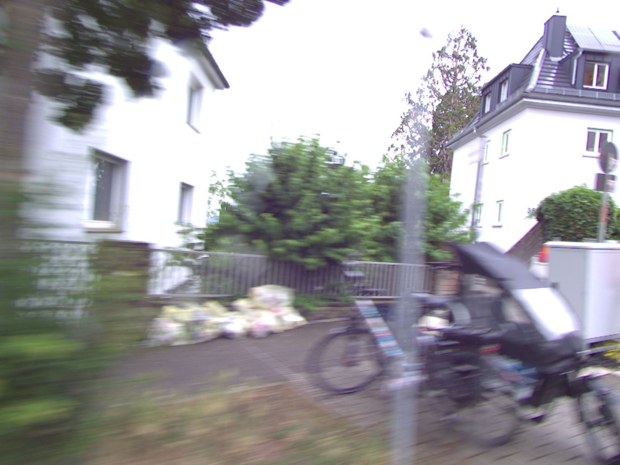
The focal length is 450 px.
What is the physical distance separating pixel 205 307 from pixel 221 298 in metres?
0.30

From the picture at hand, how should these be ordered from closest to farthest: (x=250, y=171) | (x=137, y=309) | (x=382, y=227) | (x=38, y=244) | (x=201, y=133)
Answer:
(x=38, y=244) < (x=137, y=309) < (x=250, y=171) < (x=382, y=227) < (x=201, y=133)

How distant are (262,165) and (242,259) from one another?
1.59 meters

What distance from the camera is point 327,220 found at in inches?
286

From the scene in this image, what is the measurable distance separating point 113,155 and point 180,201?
17.1 feet

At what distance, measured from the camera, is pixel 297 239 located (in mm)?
7000

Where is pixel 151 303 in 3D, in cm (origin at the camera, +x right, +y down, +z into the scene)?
(-201, 86, 566)

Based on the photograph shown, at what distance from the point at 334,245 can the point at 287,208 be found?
0.93 metres

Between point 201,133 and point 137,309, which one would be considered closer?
point 137,309

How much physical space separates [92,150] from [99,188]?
1119 mm

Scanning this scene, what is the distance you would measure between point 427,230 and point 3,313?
6.82 m

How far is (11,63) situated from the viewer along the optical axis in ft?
6.85

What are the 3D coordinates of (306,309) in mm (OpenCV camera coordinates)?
(-48, 1140, 6827)

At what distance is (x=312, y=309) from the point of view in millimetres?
6779

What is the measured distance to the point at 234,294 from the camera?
20.9 feet

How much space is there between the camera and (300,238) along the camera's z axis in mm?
6866

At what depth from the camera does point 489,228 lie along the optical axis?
66.3 feet

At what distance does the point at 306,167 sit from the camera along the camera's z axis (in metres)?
7.51

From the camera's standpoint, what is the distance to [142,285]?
2376 millimetres

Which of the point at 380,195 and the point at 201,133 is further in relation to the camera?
the point at 201,133

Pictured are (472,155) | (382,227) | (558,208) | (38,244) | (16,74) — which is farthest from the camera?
(558,208)

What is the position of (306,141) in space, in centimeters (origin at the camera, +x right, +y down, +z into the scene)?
(-5, -150, 770)

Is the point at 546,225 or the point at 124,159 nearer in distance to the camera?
the point at 124,159
